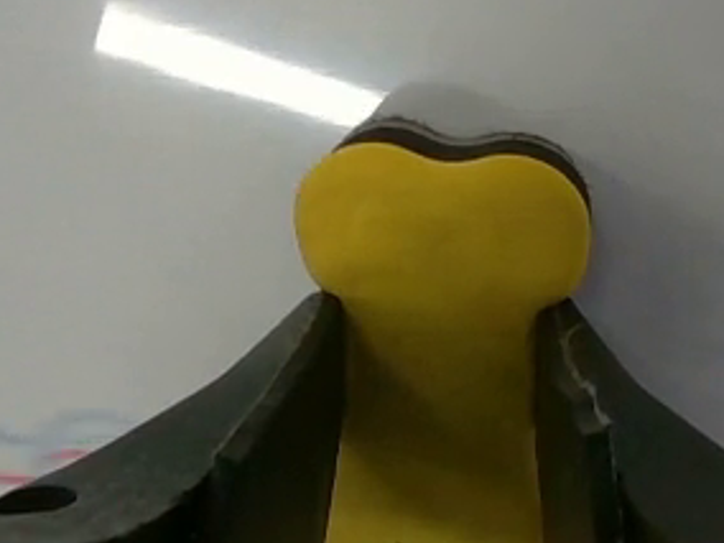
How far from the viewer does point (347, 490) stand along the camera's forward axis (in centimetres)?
15.2

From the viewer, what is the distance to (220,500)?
0.086 m

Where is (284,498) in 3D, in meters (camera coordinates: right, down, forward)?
(-0.008, 0.024, 0.111)

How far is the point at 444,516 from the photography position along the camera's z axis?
0.151 meters

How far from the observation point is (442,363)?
14.2 centimetres

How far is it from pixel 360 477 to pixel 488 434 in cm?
2.0

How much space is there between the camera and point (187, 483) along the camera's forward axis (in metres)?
0.084

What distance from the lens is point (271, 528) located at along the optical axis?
0.347 ft

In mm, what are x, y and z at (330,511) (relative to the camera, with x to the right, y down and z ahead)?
(-4, 36, 155)

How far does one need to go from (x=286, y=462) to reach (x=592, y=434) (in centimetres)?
3.6

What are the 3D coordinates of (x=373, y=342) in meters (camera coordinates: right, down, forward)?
(0.002, 0.010, 0.142)

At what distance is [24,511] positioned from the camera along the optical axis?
0.078 m

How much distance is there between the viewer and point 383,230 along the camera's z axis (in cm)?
13.7

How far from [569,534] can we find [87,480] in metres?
0.048

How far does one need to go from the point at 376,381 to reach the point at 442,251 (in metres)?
0.022

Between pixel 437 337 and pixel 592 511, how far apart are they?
6.1 cm

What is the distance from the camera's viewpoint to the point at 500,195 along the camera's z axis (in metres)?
0.133
